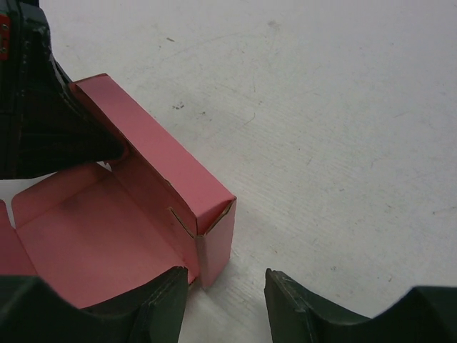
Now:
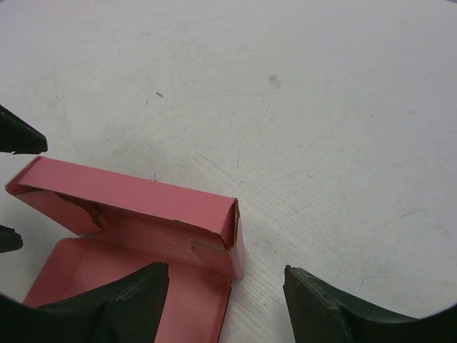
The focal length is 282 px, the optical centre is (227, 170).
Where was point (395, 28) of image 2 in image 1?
out of view
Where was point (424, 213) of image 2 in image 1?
[410, 113]
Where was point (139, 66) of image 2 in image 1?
[145, 17]
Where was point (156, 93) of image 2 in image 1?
[167, 38]
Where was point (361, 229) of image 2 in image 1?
[363, 127]
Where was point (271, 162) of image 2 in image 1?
[282, 86]
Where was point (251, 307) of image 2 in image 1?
[286, 188]
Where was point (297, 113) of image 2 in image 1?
[298, 48]
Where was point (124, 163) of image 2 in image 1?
[150, 95]
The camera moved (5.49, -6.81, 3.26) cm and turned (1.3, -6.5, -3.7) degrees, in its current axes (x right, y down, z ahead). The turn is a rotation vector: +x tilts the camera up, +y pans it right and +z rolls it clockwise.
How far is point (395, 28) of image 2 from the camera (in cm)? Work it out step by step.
In image 1: out of view, so can't triangulate
Estimated depth ≈ 32.9 cm
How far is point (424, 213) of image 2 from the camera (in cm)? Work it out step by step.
In image 1: (410, 113)
Lens distortion: small
With the camera's turn undone = (410, 113) rotated by (-1.3, 6.5, 3.7) degrees = (462, 129)
Shift in y = 129 − 213 = -84 px
Pixels from centre = 129 − 170 = -41 px
Depth = (focal length × move down − pixels from centre × move ahead) ÷ shift = (282 × (-6.81) − (-41) × 3.26) ÷ (-84) = (-1920.42 − (-133.66)) ÷ (-84) = -1786.76 ÷ (-84) = 21.3 cm
